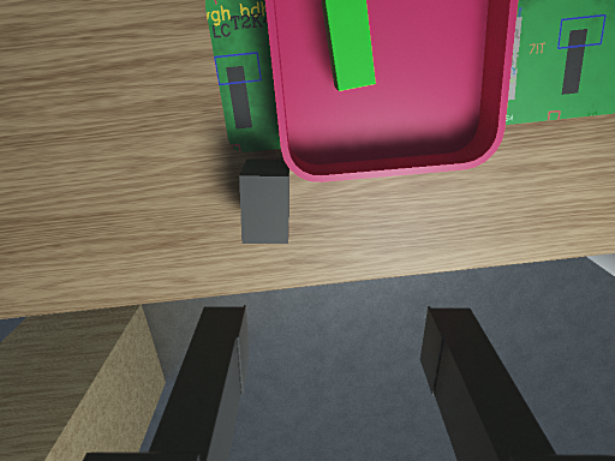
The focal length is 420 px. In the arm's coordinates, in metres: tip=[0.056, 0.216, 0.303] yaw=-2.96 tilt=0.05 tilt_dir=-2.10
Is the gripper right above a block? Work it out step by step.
Block: at (264, 202)
Where the gripper would land: (308, 150)
Error right in the picture: about -0.040 m
Error up in the picture: about -0.032 m
Picture right, in the arm's axes = (cos(yaw), sin(yaw)) = (cos(-2.96), sin(-2.96)) = (-0.984, -0.181)
Picture up, in the arm's axes = (-sin(yaw), cos(yaw)) = (0.181, -0.984)
Move = error right * picture right + error up * picture up = -0.040 * (-0.984, -0.181) + (-0.032) * (0.181, -0.984) = (0.034, 0.039) m
Target = tip + move = (0.056, 0.216) + (0.034, 0.039) = (0.090, 0.255) m
Length of the move = sqrt(0.034^2 + 0.039^2) = 0.052 m
Lined up (within 0.02 m)? 0.052 >= 0.02, so no
